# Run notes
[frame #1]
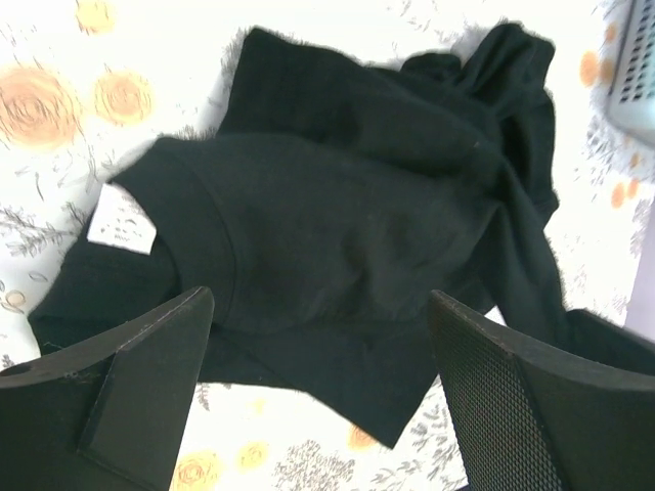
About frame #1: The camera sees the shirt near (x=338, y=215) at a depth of 21.9 centimeters.
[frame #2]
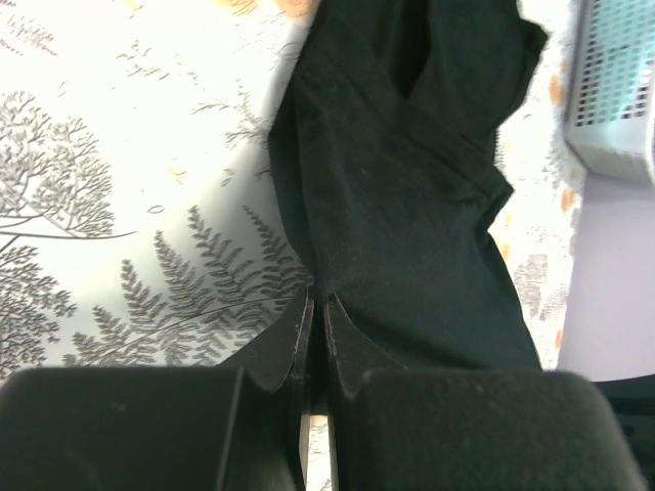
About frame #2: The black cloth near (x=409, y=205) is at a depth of 27.6 centimeters.
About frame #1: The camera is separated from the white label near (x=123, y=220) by 18.0 centimeters.
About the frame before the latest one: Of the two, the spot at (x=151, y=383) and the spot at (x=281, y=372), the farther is the spot at (x=281, y=372).
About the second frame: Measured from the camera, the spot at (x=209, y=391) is 3.8 centimeters away.
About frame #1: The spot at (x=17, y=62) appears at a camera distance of 18.2 centimeters.
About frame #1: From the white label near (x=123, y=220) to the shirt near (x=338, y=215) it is 10.6 centimeters.
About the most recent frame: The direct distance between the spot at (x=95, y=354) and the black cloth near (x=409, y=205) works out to 20.5 centimeters.
